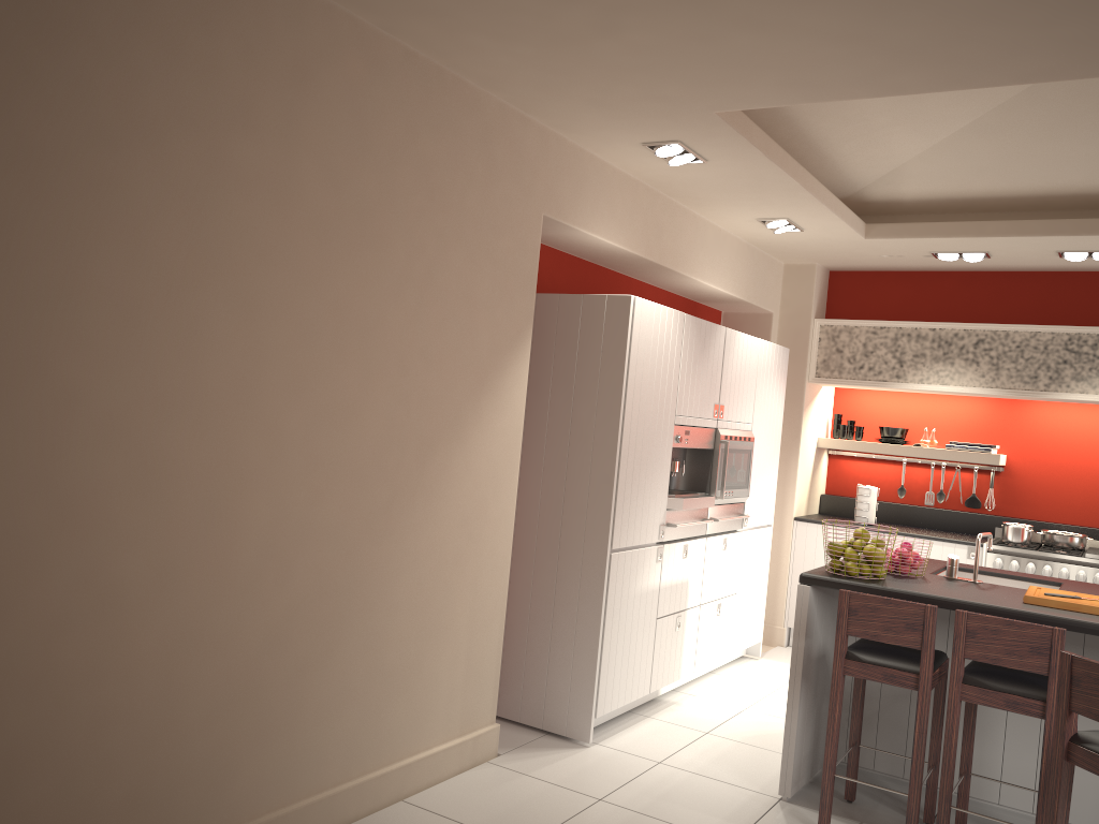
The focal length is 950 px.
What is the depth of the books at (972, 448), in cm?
734.4
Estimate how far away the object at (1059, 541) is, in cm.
689.2
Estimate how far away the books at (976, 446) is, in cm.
735.3
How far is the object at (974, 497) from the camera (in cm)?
748.9
